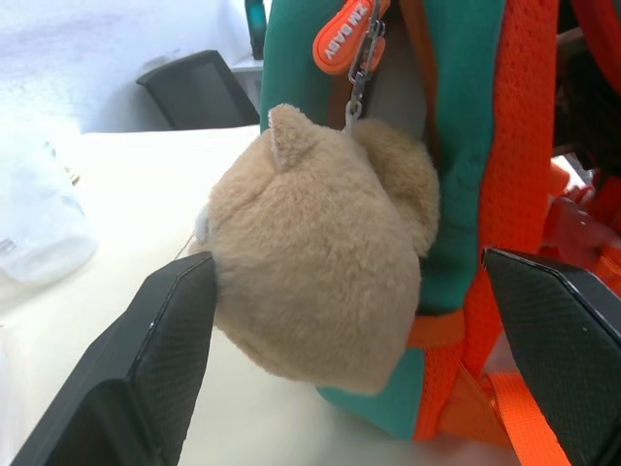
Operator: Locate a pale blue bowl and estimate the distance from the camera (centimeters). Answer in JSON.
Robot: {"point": null, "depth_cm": null}
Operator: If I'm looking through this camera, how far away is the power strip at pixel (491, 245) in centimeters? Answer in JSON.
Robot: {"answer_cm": null}
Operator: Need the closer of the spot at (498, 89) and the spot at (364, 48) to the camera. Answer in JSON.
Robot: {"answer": "spot at (498, 89)"}
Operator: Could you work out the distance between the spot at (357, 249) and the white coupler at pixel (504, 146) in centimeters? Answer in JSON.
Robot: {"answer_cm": null}
